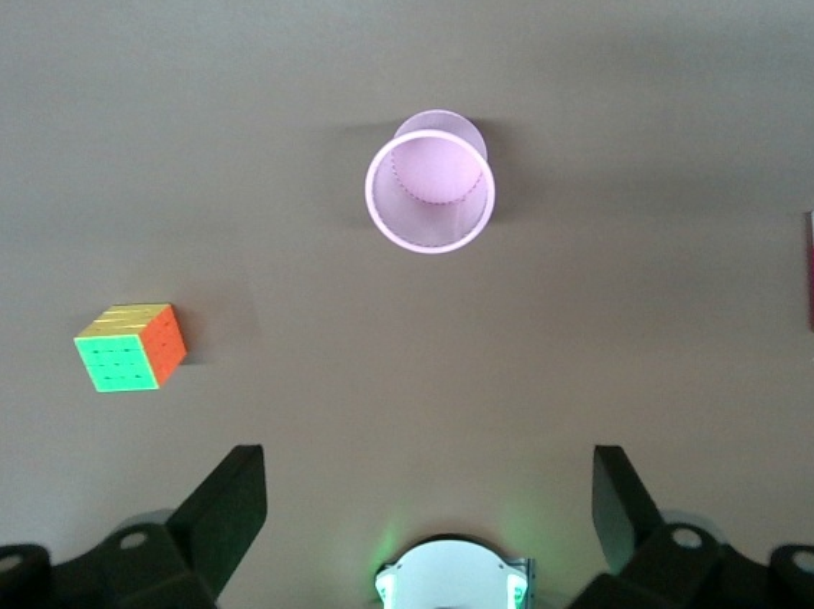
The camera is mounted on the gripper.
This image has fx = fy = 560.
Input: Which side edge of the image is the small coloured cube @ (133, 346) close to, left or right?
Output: Left.
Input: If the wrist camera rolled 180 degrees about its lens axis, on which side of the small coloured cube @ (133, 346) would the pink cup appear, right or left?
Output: Left.
